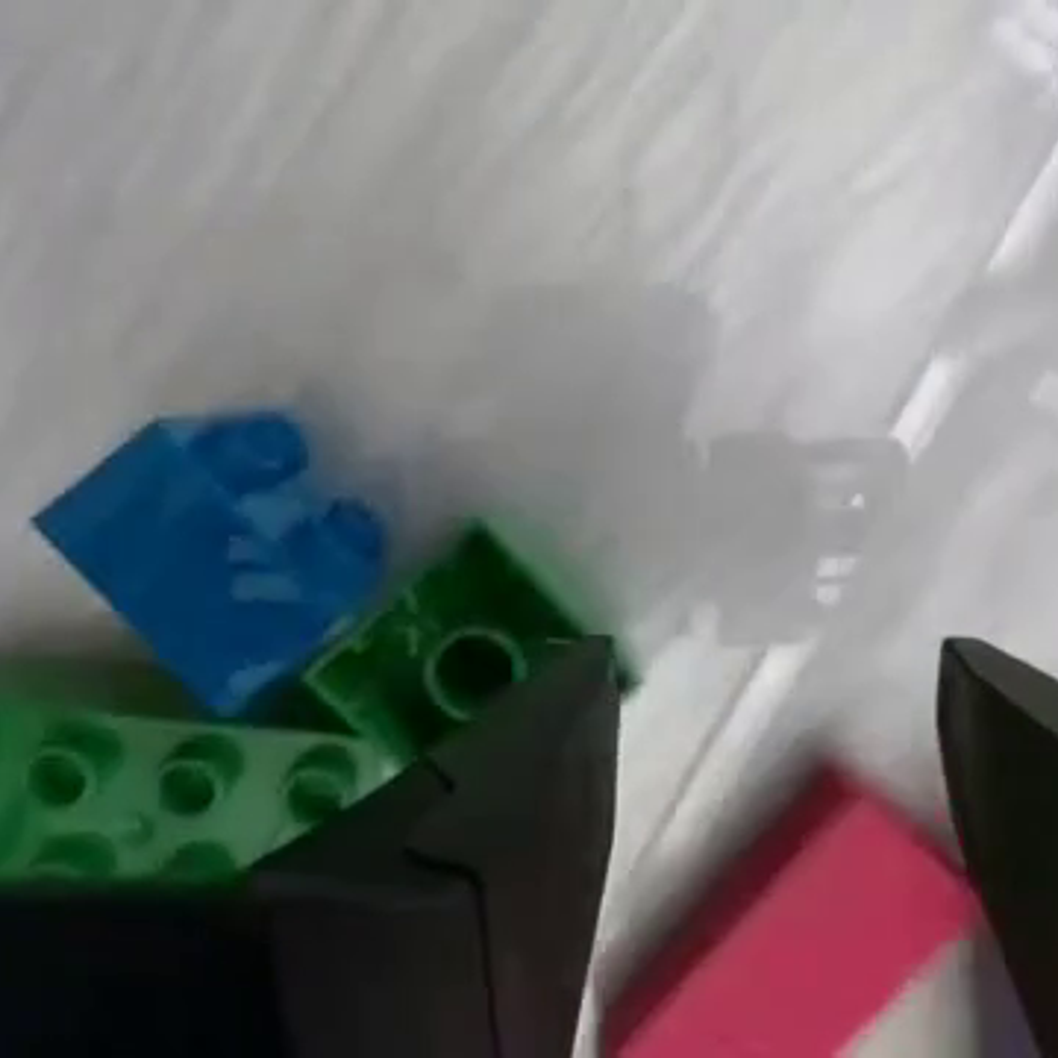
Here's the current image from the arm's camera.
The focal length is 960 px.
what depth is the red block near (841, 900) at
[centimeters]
14.7 cm
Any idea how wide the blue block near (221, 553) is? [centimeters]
3.4 cm
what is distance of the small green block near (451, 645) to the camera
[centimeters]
12.9 cm
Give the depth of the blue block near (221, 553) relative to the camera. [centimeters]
11.8 cm
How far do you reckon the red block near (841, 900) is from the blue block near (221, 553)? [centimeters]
10.3 cm
